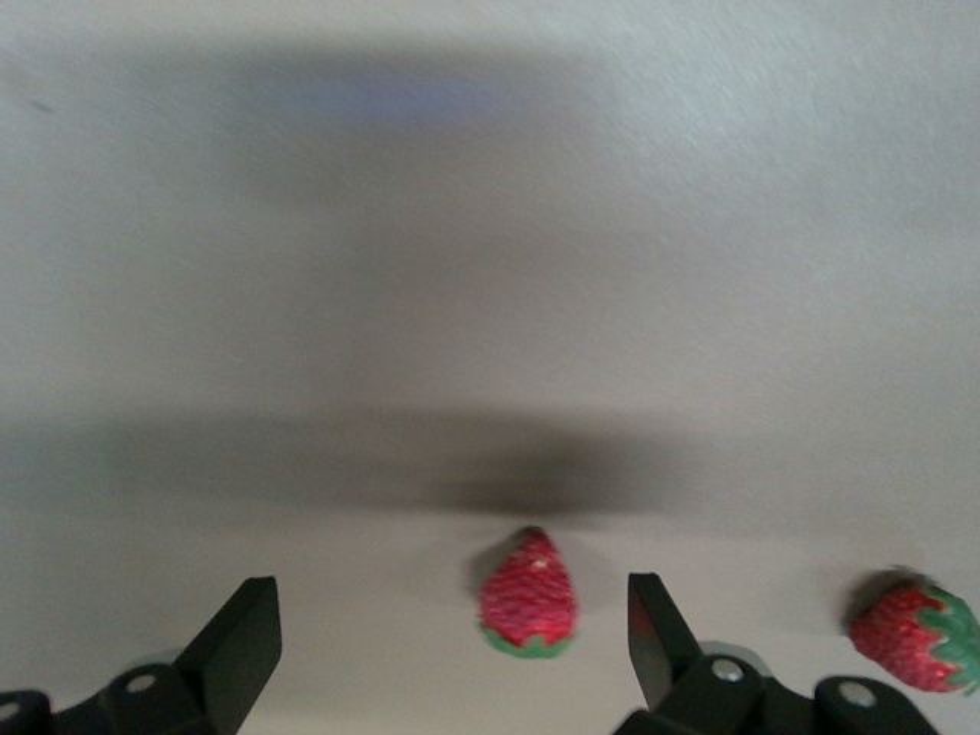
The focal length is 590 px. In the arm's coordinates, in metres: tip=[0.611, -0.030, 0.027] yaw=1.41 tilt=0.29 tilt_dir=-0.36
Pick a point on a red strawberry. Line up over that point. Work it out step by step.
Red strawberry: at (529, 608)
Where the gripper would land: (465, 515)
Gap right in the picture ≈ 0.020 m
Gap up in the picture ≈ -0.020 m
Picture right, in the arm's axes = (cos(yaw), sin(yaw)) = (cos(1.41), sin(1.41)) = (0.160, 0.987)
Picture up, in the arm's axes = (-sin(yaw), cos(yaw)) = (-0.987, 0.160)
Move = gap right · picture right + gap up · picture up = 0.020 · (0.160, 0.987) + (-0.020) · (-0.987, 0.160) = (0.023, 0.017) m
Target = tip + move = (0.611, -0.030) + (0.023, 0.017) = (0.634, -0.013) m
Distance to move = √(0.023² + 0.017²) = 0.029 m
Lined up to begin with (within 0.02 m)? 0.029 ≥ 0.02, so no
